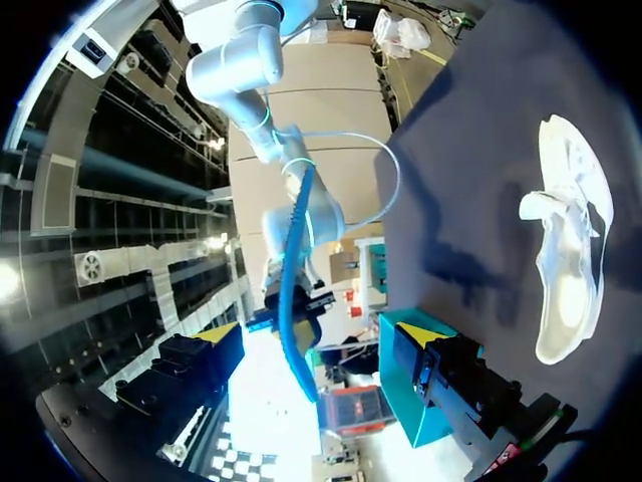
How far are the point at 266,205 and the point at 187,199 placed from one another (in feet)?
15.965

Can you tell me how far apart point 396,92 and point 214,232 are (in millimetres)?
6837

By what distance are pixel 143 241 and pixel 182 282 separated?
1.693 meters

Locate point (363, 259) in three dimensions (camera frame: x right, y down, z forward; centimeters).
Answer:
(38.2, 11.5, 178.4)

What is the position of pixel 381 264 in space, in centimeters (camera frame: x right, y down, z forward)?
(58.5, 17.3, 191.5)

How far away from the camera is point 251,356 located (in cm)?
137.8

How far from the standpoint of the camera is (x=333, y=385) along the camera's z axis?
5359mm

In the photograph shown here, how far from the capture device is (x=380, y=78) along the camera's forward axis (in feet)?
6.497

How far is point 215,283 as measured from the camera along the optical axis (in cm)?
665.0

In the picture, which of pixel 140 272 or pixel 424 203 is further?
pixel 140 272

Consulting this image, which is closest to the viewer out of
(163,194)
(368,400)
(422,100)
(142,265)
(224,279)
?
(422,100)

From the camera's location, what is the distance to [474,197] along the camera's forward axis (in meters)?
0.347

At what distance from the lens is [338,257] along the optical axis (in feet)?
5.805

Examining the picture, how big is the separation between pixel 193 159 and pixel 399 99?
6.023 metres

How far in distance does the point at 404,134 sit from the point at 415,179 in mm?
170

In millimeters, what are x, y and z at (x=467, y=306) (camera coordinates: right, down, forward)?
(347, 141, 391)

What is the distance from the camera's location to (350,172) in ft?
6.953

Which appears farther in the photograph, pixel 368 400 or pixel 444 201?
pixel 368 400

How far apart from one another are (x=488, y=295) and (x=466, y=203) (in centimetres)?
20.4

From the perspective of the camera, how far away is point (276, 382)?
126.0cm

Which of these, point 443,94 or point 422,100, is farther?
point 422,100

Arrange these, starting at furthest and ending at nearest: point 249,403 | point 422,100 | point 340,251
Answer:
point 340,251 → point 249,403 → point 422,100

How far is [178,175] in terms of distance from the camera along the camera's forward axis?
4.776 meters
